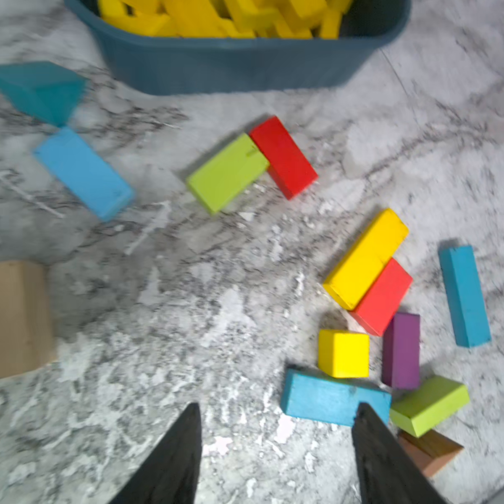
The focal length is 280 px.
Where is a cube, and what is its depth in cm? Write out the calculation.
Location: (343, 353)
Endpoints: (318, 353), (369, 354)
Span in pixels = sqrt((369 - 318)**2 + (354 - 353)**2) = 51 px
Real span ~ 3.7 cm
Distance from the camera = focal length * real span / span in pixels = 280 * 3.7 / 51 = 20.3 cm
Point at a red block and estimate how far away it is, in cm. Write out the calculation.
Location: (380, 296)
Endpoints: (370, 287), (397, 308)
Span in pixels = sqrt((397 - 370)**2 + (308 - 287)**2) = 34 px
Real span ~ 2.9 cm
Distance from the camera = focal length * real span / span in pixels = 280 * 2.9 / 34 = 23.9 cm
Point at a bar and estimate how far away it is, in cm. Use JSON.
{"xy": [366, 257], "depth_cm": 23.3}
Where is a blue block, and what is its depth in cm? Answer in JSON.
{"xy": [335, 399], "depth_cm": 21.4}
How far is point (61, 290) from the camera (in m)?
0.18
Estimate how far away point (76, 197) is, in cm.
19.3
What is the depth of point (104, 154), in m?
0.20
